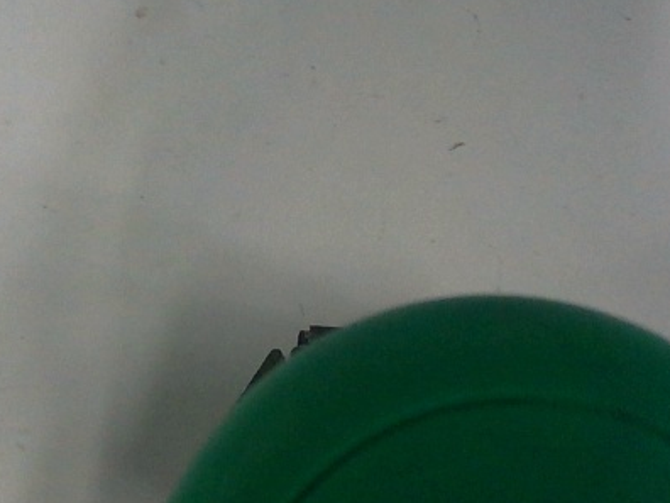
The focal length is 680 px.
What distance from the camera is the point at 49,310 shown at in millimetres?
110

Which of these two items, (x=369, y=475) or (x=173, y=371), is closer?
(x=369, y=475)

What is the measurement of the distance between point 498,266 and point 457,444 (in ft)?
0.181

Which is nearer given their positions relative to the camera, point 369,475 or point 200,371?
point 369,475

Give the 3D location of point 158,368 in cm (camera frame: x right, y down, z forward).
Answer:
(-2.8, 1.9, 10.9)

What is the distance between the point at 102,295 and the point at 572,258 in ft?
0.256

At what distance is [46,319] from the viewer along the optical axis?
4.31 inches

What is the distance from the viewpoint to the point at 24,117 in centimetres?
11.5

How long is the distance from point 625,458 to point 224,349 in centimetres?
6.5

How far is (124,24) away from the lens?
119 millimetres

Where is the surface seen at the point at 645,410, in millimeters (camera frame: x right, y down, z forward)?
(29, 15, 63)

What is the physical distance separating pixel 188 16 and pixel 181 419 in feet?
0.230

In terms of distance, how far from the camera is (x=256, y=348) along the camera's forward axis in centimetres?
10.9

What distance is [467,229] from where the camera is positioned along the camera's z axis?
11.4 cm

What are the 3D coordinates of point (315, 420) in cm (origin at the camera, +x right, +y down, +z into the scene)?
(-0.2, 1.6, 6.4)

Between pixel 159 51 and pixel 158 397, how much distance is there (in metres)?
0.060

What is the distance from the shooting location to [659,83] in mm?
120

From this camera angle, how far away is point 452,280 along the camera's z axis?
0.369 feet

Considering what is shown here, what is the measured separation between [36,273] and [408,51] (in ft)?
0.244

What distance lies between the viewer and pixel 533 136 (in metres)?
0.118
